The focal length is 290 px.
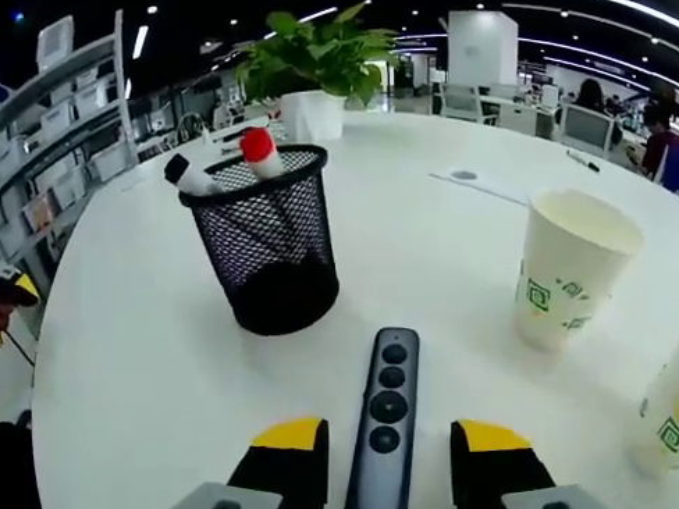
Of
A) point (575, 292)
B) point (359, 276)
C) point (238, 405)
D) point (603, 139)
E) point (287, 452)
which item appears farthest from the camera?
point (603, 139)

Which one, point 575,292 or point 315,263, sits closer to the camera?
point 575,292

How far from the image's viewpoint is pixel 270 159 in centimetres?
12.1

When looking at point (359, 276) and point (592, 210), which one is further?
point (359, 276)

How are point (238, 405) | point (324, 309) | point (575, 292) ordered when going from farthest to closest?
point (324, 309)
point (238, 405)
point (575, 292)

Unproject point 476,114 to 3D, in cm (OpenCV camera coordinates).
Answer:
(135.4, -151.5, 257.7)

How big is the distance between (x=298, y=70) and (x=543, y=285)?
572 millimetres

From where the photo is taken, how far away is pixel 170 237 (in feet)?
1.118

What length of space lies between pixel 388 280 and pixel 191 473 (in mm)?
182

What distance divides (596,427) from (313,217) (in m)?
0.195

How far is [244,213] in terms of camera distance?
0.135 m

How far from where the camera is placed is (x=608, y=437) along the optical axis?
80mm

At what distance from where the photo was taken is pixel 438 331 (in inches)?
6.54

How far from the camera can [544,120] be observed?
2.208 meters

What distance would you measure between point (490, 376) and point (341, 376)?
8.2cm

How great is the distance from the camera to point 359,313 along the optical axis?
188mm

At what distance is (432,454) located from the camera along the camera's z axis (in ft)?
0.343

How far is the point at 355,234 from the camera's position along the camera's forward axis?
0.900 feet

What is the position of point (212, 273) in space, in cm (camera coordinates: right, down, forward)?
(-11.8, 1.4, 25.3)

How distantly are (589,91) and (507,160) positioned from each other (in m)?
2.327

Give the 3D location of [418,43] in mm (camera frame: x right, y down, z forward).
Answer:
(1317, -4196, 4498)

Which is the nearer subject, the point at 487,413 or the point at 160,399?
the point at 487,413

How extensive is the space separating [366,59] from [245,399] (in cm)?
65.7
